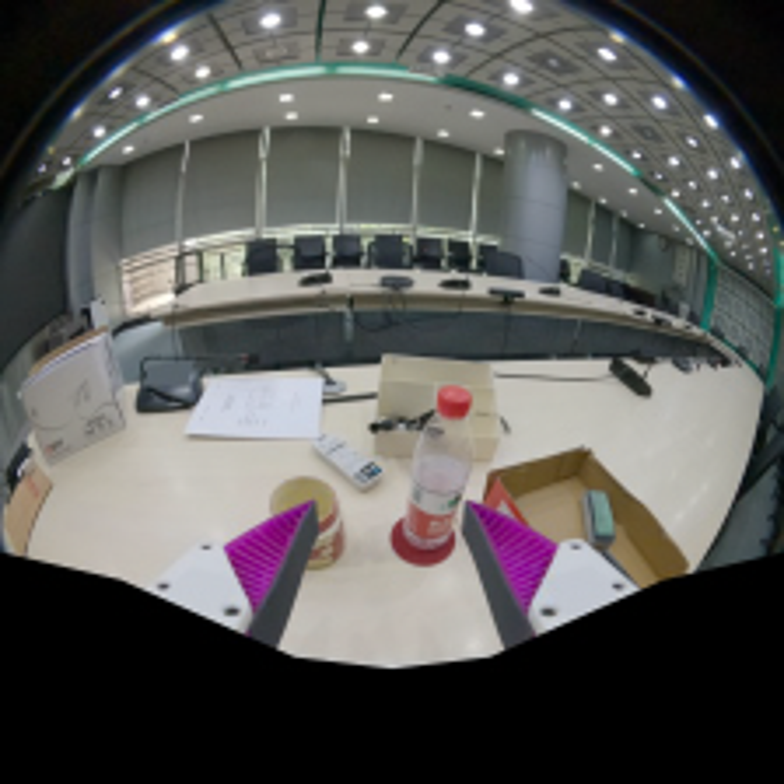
The 3D distance between the red cap @ (x=453, y=400) and the bottle @ (x=446, y=449) comes to 47mm.
The bottle has a width of 54mm.
Between the cardboard box @ (x=544, y=495) and the bottle, the one that comes first in depth is the bottle.
